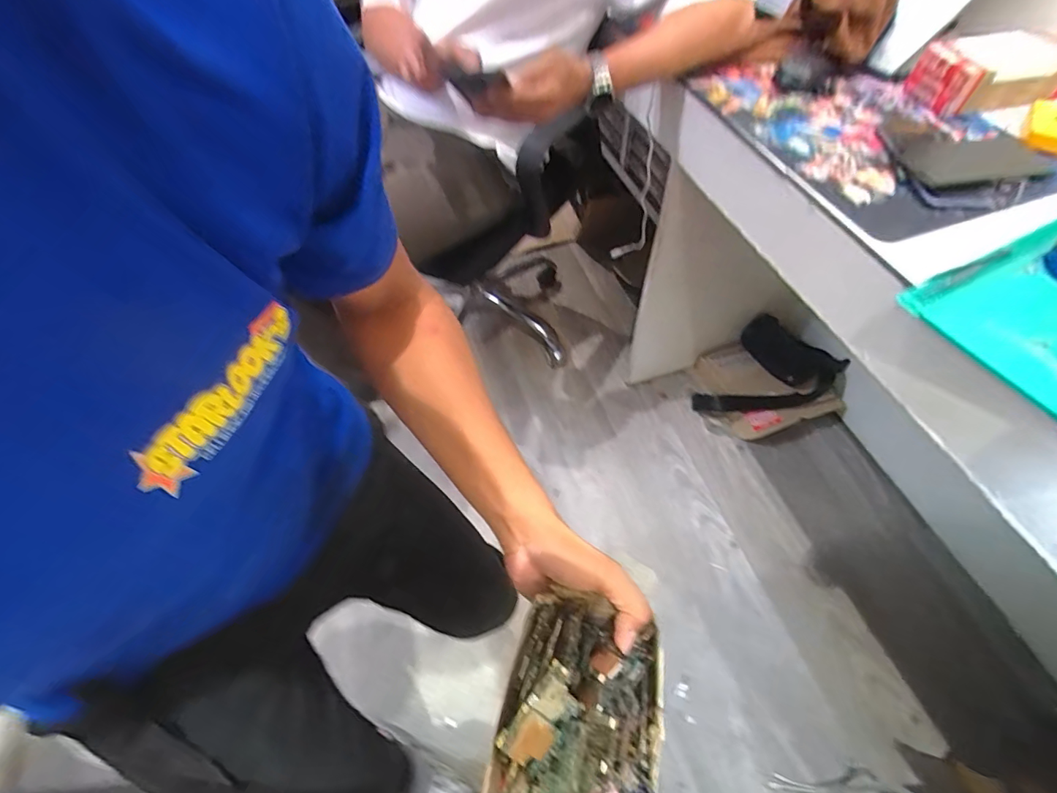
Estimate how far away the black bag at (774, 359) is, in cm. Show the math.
Opposite edges: (775, 317), (700, 414)
True size ≈ 33.0 cm
Size in pixels = √((775 - 700)² + (414 - 317)²) = 123 px
Focal length ≈ 470 px
Distance = focal length · true size / size in pixels = 470 · 33.0 / 123 = 126.1 cm
